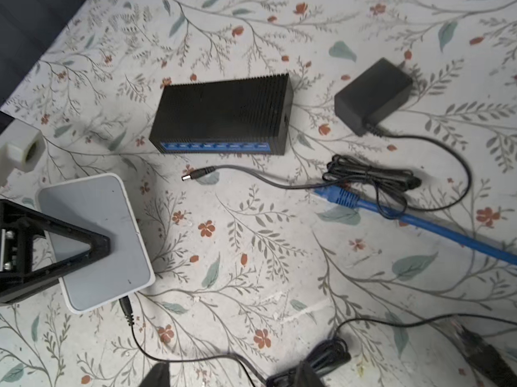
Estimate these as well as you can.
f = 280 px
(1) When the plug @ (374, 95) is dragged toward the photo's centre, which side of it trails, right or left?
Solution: right
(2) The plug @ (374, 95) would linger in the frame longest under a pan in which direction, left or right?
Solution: right
